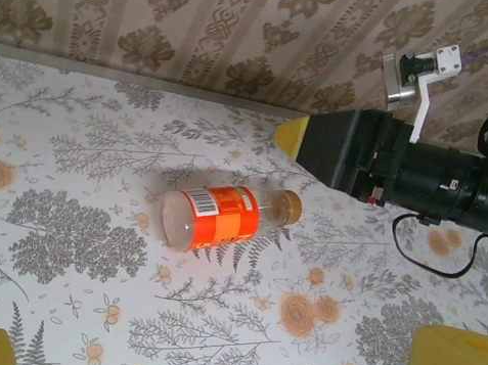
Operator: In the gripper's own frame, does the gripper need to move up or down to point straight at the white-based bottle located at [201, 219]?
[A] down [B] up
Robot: A
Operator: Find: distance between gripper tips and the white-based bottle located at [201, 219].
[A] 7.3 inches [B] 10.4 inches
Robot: B
